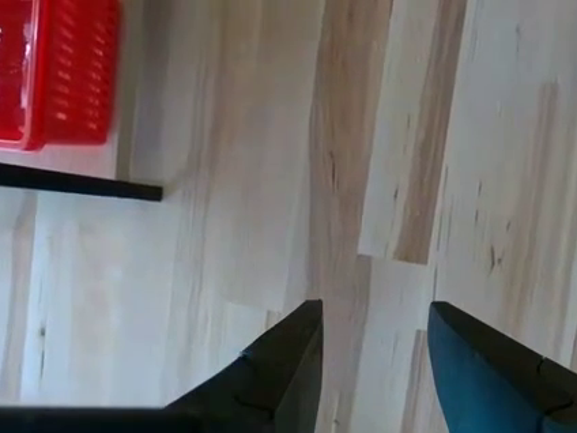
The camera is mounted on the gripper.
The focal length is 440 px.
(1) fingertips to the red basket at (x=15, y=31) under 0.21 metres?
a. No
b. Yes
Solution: a. No
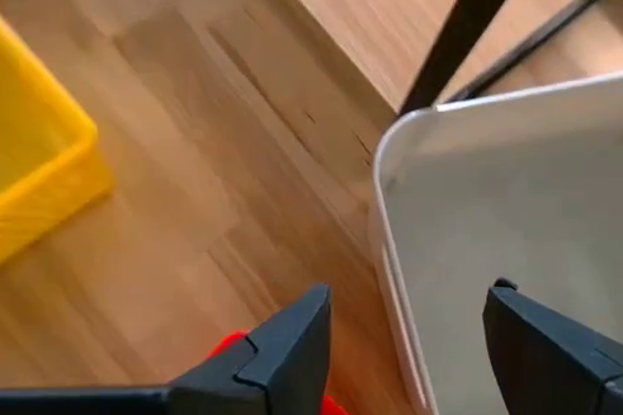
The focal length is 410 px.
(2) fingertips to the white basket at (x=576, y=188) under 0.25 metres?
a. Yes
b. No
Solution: a. Yes
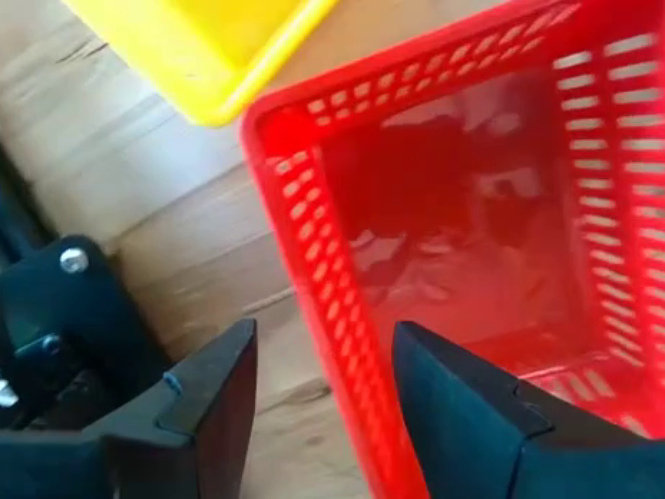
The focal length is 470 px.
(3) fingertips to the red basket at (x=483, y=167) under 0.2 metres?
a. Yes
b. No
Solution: a. Yes
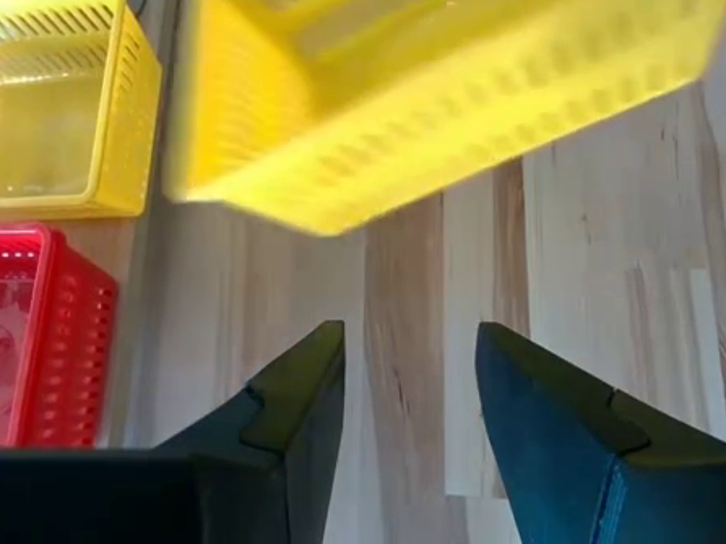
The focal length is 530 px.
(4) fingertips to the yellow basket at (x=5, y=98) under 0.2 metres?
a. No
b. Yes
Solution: a. No
